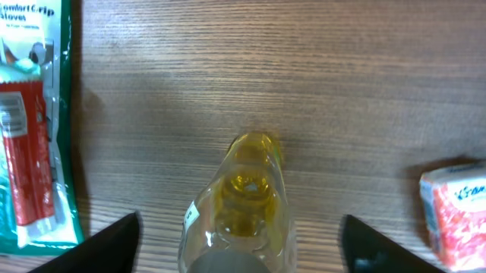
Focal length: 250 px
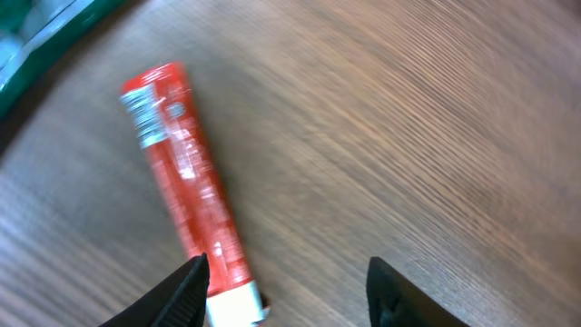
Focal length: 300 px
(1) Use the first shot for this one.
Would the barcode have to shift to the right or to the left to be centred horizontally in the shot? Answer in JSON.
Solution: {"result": "right"}
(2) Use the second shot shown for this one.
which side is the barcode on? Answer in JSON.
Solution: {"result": "left"}
